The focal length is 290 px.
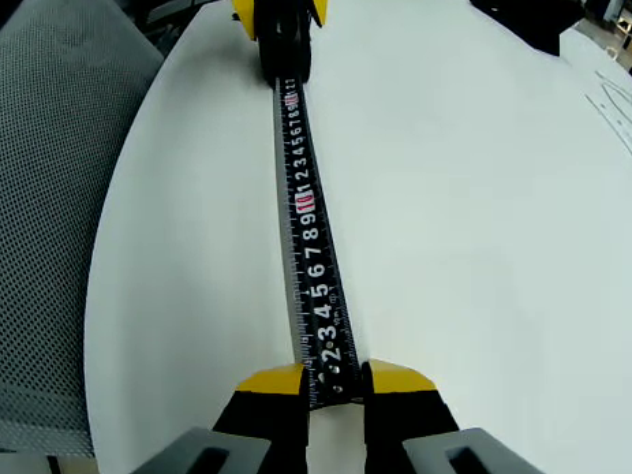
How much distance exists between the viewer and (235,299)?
0.485 feet

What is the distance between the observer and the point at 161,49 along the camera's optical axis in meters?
1.05

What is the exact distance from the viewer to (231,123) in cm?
21.3

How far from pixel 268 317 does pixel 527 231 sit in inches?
6.71

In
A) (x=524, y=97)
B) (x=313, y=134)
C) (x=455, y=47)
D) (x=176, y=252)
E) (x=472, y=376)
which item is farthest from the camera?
(x=455, y=47)

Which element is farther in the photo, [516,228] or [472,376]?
[516,228]

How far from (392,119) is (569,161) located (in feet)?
0.58

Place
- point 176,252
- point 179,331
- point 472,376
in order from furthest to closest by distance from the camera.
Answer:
1. point 176,252
2. point 179,331
3. point 472,376

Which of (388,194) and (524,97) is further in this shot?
(524,97)

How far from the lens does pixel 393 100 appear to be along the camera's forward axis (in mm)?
217

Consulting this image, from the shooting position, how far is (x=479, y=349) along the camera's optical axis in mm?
127

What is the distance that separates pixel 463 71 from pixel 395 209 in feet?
0.68

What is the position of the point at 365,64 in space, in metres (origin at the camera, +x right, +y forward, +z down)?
(0.047, 0.247, -0.170)

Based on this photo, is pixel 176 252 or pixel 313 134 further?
pixel 313 134

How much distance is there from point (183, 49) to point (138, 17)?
2.774 feet

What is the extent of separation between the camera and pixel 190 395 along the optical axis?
12.4cm

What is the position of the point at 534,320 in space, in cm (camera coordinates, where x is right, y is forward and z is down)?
(12.7, 12.9, 5.0)

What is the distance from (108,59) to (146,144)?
0.14 m

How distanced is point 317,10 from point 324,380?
0.28 m

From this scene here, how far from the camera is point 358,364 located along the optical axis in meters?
0.13

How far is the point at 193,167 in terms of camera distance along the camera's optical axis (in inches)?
7.62

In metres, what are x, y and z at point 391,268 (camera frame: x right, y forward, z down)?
(0.040, 0.151, 0.017)

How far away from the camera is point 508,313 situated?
13.3cm
